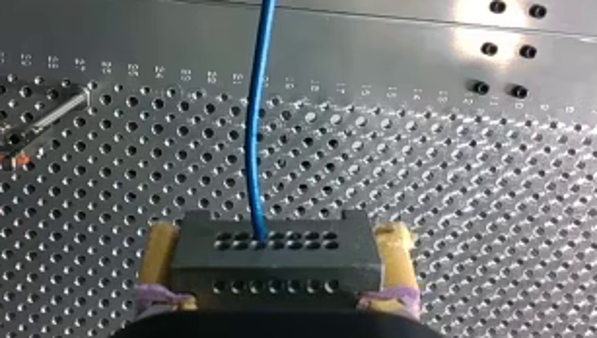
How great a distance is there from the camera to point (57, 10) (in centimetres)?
42.1

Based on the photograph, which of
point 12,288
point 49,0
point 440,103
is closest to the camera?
point 49,0

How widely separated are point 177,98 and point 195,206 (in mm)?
92

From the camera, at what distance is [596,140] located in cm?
47.8

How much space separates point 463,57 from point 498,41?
1.08 inches

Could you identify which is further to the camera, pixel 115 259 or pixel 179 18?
pixel 115 259

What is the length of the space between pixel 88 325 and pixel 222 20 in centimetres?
28.8

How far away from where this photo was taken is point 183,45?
43.5 cm

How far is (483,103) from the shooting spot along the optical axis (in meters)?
0.463

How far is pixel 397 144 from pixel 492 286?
15.7cm

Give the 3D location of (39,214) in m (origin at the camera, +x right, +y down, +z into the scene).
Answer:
(-0.211, 0.037, 0.471)

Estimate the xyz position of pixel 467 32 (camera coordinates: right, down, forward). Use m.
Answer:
(0.126, -0.103, 0.444)

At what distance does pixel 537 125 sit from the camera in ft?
1.547

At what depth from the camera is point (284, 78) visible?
0.447 meters

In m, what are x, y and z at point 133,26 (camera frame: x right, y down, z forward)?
(-0.123, -0.106, 0.428)

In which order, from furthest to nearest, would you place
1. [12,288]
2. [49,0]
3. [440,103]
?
1. [12,288]
2. [440,103]
3. [49,0]

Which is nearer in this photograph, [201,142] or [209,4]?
[209,4]

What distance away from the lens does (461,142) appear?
473mm

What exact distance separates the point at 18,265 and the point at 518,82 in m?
0.432

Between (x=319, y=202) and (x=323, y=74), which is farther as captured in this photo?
(x=319, y=202)

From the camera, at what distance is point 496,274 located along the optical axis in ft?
1.684

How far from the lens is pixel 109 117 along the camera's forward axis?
1.473ft

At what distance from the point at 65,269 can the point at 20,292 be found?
0.045 metres
